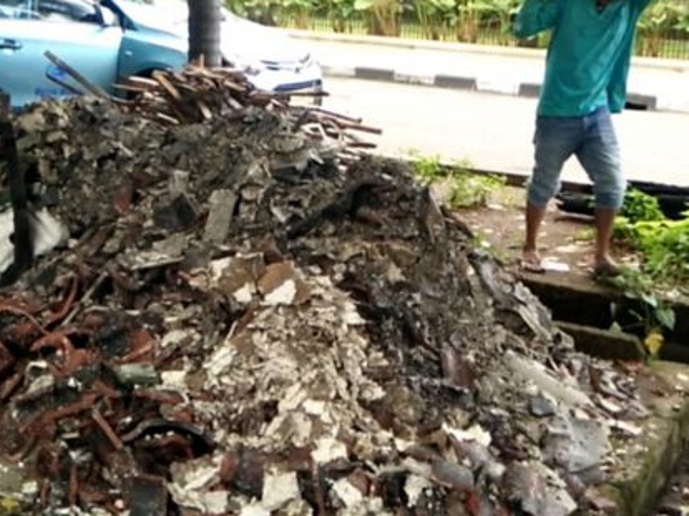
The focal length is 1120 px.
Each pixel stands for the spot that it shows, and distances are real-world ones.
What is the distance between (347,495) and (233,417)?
1.49ft

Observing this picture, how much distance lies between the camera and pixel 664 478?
414 centimetres

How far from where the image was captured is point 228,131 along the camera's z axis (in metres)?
4.91

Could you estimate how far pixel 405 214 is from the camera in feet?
14.3

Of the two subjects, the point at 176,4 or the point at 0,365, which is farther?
the point at 176,4

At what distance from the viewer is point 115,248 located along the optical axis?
4.36 m

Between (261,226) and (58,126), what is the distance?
136 cm

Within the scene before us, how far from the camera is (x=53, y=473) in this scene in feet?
11.0

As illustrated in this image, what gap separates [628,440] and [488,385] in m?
0.57

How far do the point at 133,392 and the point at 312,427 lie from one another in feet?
1.90

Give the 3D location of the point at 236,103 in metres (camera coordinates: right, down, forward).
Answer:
(-0.52, -0.75, 5.45)

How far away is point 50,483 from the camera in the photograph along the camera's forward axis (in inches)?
132

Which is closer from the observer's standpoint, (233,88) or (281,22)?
(233,88)

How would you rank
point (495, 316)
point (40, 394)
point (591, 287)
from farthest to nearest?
point (591, 287), point (495, 316), point (40, 394)

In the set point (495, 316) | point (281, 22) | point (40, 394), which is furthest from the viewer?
point (281, 22)

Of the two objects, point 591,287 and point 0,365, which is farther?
point 591,287

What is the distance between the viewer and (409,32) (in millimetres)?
20445

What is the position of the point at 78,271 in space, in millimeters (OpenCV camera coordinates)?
(-990, 49, 4226)

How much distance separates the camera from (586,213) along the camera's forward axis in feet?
22.6

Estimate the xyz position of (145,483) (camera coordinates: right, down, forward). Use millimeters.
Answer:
(-563, 638, 3223)

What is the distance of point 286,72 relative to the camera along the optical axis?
1135 centimetres

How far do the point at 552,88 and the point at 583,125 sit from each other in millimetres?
241

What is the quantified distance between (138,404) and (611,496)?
152 cm
